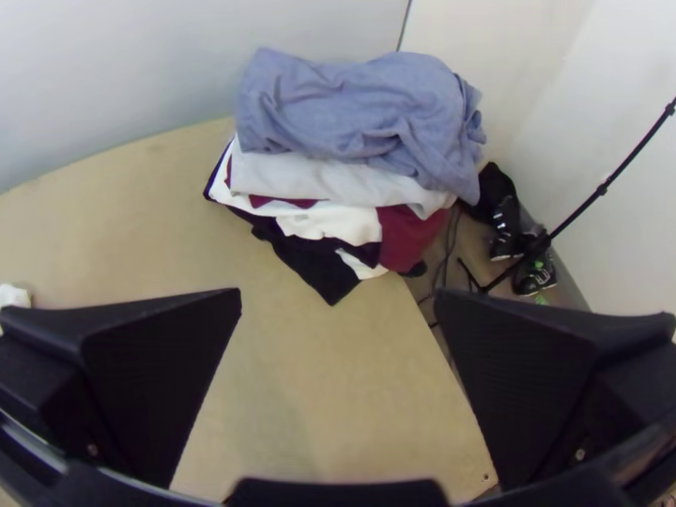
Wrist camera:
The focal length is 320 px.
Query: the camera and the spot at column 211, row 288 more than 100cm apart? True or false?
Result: false
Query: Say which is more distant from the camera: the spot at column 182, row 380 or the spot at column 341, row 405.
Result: the spot at column 341, row 405
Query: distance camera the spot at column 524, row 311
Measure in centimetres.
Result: 6.5cm
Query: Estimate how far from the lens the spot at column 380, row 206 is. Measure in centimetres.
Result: 34.0cm
